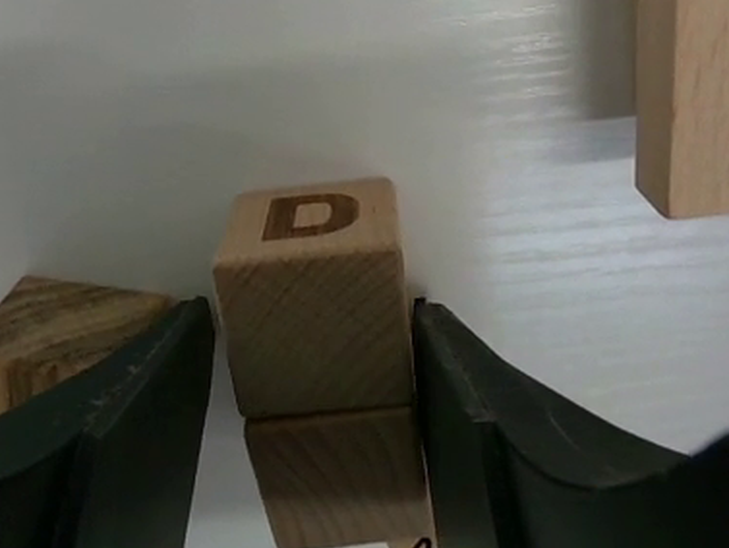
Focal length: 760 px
[request] Is the block near (306,264) further away from the camera than the point at (584,227)? Yes or no?
[reply] No
[request] Please estimate how far the point at (76,107) lies from the point at (39,252). Report lengths in mm.
[reply] 31
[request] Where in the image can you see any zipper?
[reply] No zipper visible
[request] How far from the camera would you say the point at (426,115) is in mm?
[reply] 134
